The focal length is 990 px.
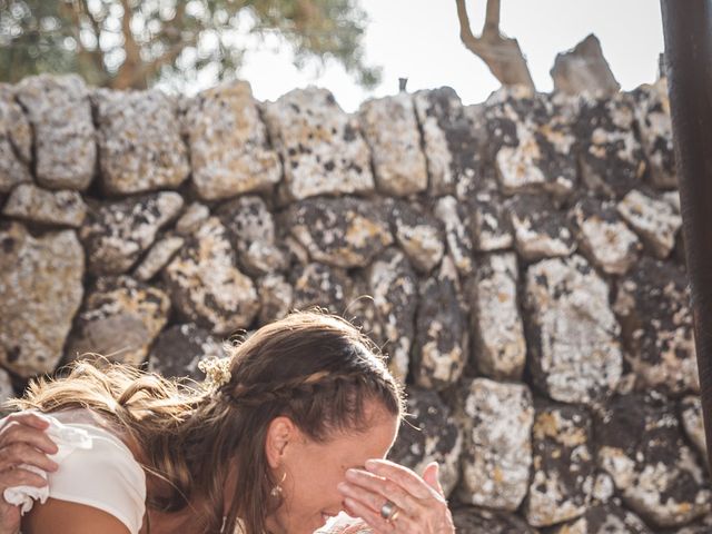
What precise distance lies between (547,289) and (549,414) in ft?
1.36

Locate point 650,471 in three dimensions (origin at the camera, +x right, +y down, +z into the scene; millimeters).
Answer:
(990, 687, 3320)

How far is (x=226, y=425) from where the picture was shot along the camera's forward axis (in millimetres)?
2178

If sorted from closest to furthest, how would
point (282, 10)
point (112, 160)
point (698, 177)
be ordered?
point (698, 177)
point (112, 160)
point (282, 10)

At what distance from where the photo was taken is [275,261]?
3143 millimetres

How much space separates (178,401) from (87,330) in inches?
30.6

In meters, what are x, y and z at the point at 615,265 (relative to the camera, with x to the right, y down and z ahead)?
(0.89, -0.01, 3.37)

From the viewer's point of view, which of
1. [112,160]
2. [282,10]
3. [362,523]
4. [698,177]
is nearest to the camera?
[698,177]

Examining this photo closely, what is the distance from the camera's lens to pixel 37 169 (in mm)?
2963

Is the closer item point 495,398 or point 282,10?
point 495,398

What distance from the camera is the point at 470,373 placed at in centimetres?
333

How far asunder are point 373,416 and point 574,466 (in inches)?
54.1

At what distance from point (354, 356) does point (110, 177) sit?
1.25 meters

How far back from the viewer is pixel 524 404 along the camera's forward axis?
10.7 feet

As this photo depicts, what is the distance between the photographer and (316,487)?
2.09 meters

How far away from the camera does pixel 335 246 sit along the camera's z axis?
3174 mm

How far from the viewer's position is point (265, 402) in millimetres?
2145

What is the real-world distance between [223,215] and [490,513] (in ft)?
4.27

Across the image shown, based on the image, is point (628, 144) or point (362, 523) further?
point (628, 144)

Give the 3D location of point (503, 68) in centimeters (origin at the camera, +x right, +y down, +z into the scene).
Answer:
(63, -84, 420)

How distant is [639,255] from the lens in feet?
11.2

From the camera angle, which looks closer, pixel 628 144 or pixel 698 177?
pixel 698 177

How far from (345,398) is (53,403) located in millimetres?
657
